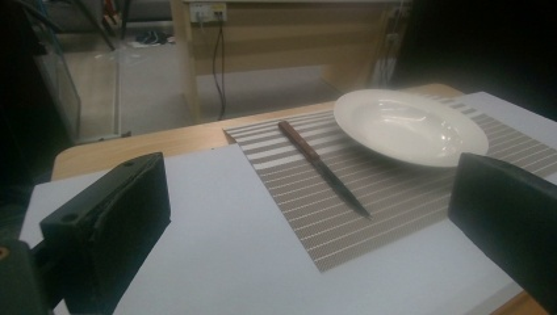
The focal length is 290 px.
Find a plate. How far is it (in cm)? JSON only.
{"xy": [409, 127], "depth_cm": 45.4}
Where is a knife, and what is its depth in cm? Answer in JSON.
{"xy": [340, 189], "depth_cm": 33.9}
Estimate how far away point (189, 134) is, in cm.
45.2
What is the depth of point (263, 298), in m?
0.231
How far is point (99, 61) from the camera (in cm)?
255.0
